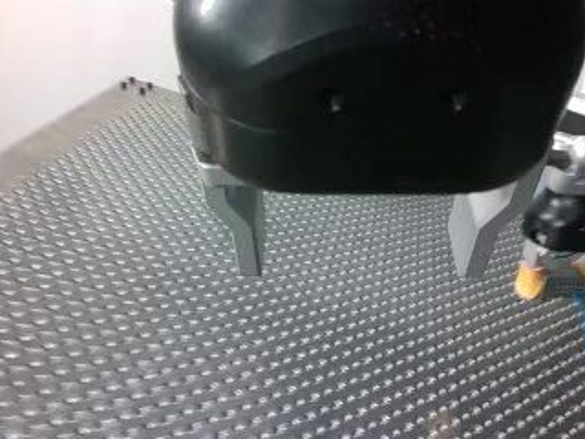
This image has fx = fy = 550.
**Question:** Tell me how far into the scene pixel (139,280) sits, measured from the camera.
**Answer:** Approximately 528 mm.

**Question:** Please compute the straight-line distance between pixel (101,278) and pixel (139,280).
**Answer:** Approximately 34 mm.

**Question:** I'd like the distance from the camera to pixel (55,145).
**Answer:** Approximately 699 mm.

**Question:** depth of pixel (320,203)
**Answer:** Approximately 723 mm.

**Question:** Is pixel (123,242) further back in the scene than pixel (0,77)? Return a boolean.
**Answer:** False

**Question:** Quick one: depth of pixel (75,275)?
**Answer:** Approximately 517 mm.

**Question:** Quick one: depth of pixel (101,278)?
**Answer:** Approximately 520 mm.

